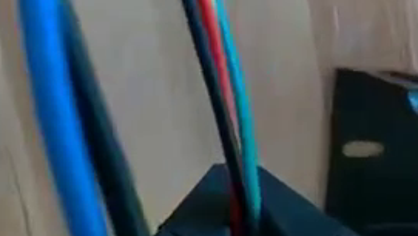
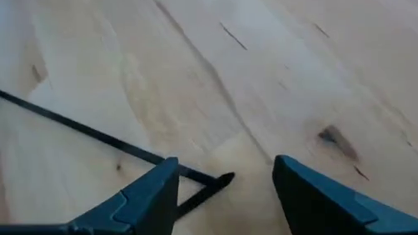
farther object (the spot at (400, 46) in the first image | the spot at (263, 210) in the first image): The spot at (400, 46) in the first image
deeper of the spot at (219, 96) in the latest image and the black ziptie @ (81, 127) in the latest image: The black ziptie @ (81, 127) in the latest image
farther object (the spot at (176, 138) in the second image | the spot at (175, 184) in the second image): The spot at (176, 138) in the second image
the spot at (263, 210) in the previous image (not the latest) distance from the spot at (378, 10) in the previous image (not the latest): 3.4 in
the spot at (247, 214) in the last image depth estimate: 4.1 in
